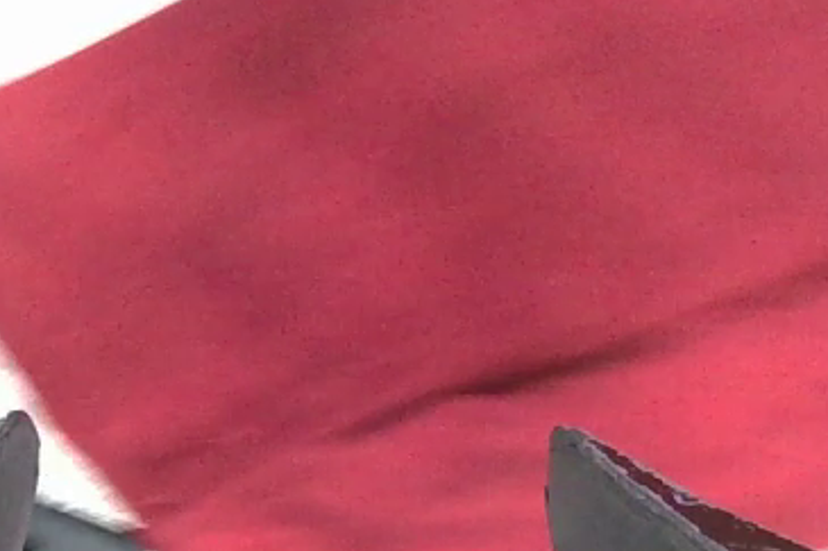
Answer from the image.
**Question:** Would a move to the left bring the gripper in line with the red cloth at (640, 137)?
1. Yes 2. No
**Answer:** 2.

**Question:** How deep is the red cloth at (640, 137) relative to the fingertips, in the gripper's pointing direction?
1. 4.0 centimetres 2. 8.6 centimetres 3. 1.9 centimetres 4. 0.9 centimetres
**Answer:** 2.

